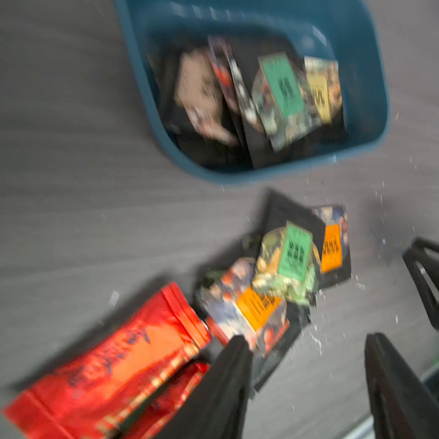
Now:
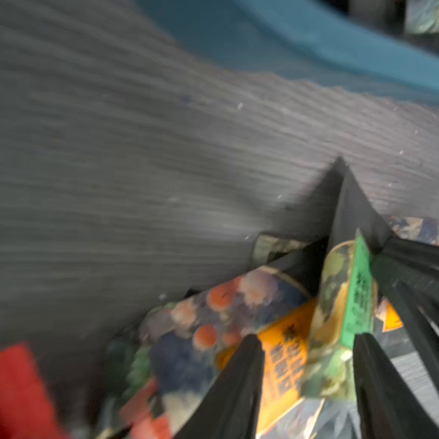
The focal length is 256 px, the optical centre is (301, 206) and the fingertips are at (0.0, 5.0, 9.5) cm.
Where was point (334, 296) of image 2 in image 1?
[272, 254]
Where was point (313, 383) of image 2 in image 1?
[261, 289]
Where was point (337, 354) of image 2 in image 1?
[279, 278]
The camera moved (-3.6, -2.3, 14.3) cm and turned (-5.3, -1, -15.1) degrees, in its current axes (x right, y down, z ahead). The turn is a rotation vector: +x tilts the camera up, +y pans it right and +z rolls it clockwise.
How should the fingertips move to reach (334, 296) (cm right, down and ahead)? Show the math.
In image 1: (272, 254)
Lens distortion: small
With the camera's turn undone = (272, 254) rotated by (5.3, 1, 15.1) degrees = (269, 222)
Disparity in y = 222 − 296 = -74 px
Pixels from centre = 222 − 206 = 16 px
Depth = (focal length × move down − pixels from centre × move ahead) / disparity = (256 × (-2.3) − 16 × 14.3) / (-74) = (-588.8 − 228.8) / (-74) = -817.6 / (-74) = 11.0 cm
Right of the camera ≈ 1.4 cm
Down from the camera ≈ 3.7 cm
From the fingertips = (right, down, depth) − fingertips = (1.4, 3.7, 11.0) − (0.0, 5.0, 9.5) = (1.4, -1.3, 1.5) cm
Between the fingers? no
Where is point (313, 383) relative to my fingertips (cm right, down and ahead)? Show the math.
In image 1: (261, 289)
Lens distortion: small
With the camera's turn undone = (261, 289) rotated by (5.3, 1, 15.1) degrees = (250, 251)
Disparity in y = 251 − 383 = -132 px
Pixels from centre = 251 − 206 = 45 px
Depth = (focal length × move down − pixels from centre × move ahead) / disparity = (256 × (-2.3) − 45 × 14.3) / (-132) = (-588.8 − 643.5) / (-132) = -1232.3 / (-132) = 9.3 cm
Right of the camera ≈ 0.4 cm
Down from the camera ≈ 6.0 cm
From the fingertips = (right, down, depth) − fingertips = (0.4, 6.0, 9.3) − (0.0, 5.0, 9.5) = (0.4, 1.0, -0.2) cm
Between the fingers? yes
